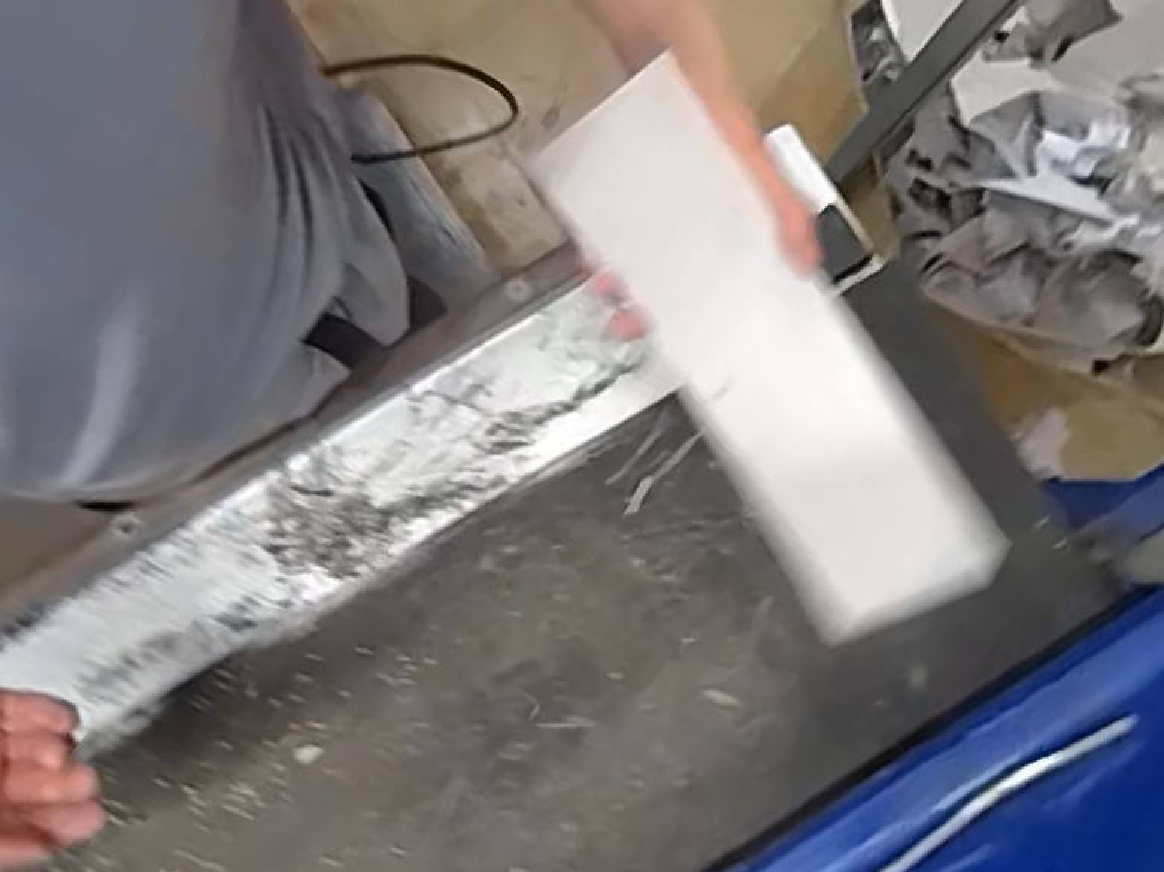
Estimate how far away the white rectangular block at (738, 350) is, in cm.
48.5
